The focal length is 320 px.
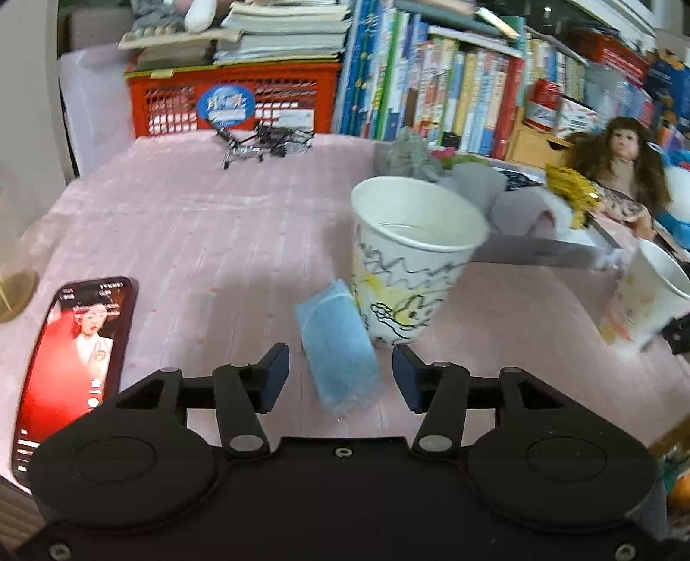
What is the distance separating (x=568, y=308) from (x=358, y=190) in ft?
0.764

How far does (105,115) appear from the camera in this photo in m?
0.378

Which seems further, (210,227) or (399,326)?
(210,227)

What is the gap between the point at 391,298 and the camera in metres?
0.172

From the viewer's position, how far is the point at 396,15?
1.395ft

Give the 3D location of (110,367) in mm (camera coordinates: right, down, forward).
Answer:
(-142, 58, 153)

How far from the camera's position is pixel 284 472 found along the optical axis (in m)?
0.051

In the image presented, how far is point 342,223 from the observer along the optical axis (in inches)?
12.31

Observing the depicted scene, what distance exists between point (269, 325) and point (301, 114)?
422 mm

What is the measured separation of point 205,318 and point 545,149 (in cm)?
71.5

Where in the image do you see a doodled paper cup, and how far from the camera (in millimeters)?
[412,263], 151 millimeters

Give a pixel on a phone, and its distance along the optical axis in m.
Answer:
(78, 358), 0.148 m

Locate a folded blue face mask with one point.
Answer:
(339, 351)

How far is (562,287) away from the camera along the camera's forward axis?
10.78 inches

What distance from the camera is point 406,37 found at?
0.456 meters

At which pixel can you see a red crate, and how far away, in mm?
(233,99), 474 mm

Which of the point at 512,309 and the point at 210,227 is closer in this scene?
the point at 512,309

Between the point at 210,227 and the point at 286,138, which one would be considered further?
the point at 286,138

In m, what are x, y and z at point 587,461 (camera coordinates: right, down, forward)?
(0.049, 0.038, 0.042)

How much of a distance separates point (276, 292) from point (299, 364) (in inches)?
2.50

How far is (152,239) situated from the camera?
0.263 metres
